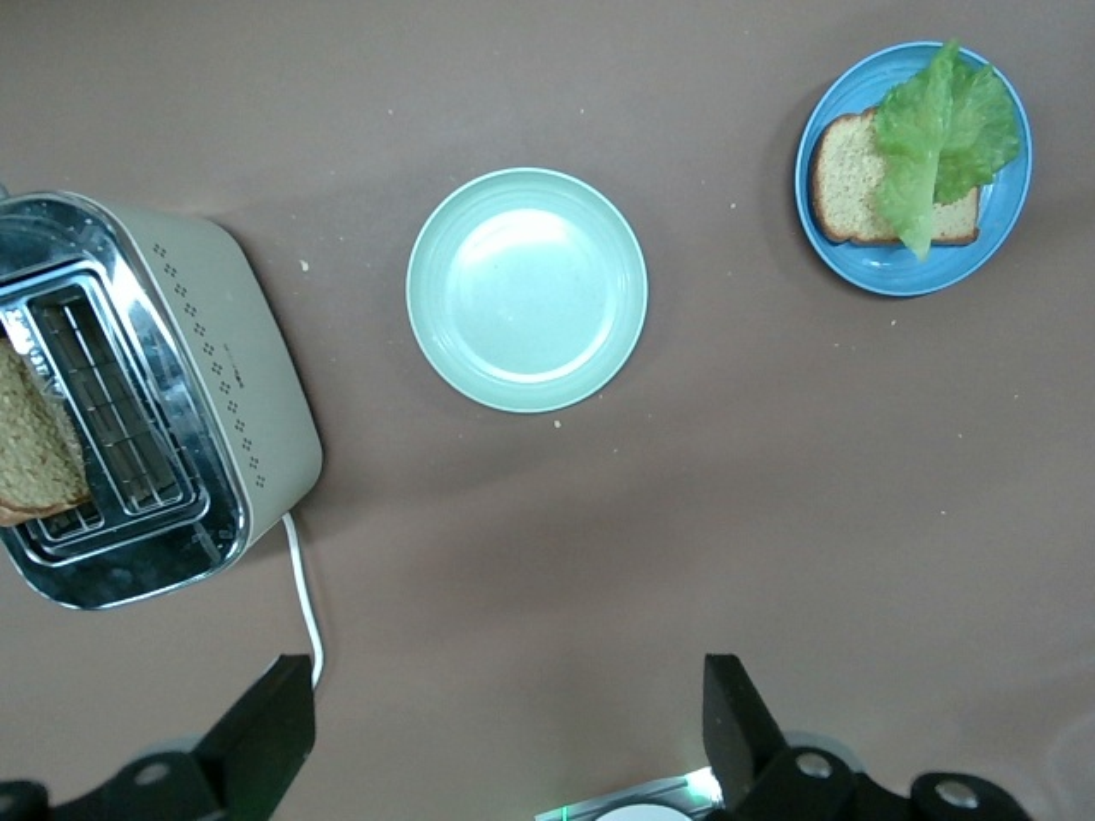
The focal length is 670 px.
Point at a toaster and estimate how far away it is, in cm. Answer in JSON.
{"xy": [134, 312], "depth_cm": 38.4}
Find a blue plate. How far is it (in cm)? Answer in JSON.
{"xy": [526, 274], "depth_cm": 56.0}
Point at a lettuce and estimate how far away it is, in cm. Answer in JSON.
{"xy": [945, 124], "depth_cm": 51.6}
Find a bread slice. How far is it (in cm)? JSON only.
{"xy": [846, 166], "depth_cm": 54.0}
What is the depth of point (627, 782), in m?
0.673
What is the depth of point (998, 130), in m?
0.522
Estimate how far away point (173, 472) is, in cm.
40.7
